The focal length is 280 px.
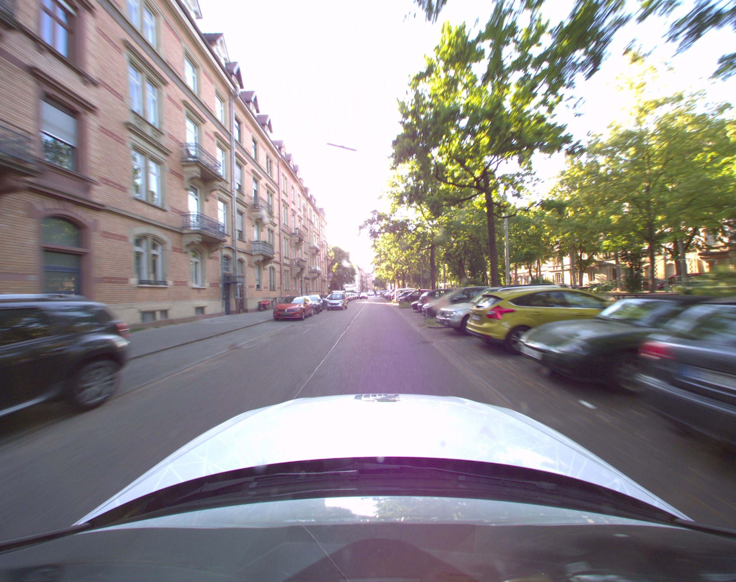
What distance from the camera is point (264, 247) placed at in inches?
904

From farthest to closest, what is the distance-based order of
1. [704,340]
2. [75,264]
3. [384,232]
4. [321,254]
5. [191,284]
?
1. [321,254]
2. [384,232]
3. [191,284]
4. [75,264]
5. [704,340]

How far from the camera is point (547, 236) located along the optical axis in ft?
114

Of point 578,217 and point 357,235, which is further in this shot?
point 357,235

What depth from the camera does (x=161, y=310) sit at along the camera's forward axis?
12.7 meters

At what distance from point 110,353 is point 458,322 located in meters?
8.23

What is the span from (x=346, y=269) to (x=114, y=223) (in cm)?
6167

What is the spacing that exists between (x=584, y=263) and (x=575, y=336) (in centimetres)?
5022

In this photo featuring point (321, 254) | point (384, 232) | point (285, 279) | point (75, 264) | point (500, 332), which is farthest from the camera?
point (321, 254)

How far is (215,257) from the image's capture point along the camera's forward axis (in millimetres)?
17253

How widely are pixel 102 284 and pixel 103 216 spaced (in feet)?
8.07

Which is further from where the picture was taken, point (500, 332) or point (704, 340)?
point (500, 332)

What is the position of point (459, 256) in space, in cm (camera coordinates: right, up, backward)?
(1083, 407, -3461)

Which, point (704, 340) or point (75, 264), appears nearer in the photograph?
point (704, 340)

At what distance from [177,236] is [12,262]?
671 cm

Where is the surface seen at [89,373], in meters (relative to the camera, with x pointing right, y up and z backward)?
(-4.05, -1.18, -3.93)

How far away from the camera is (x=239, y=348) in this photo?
833cm

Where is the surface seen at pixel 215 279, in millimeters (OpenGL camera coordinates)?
(-9800, 606, -17136)

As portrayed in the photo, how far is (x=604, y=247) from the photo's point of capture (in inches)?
972

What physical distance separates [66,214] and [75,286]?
7.79ft

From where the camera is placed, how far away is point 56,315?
12.2ft

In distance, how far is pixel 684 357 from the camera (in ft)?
7.37

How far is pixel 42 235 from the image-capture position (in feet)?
26.9
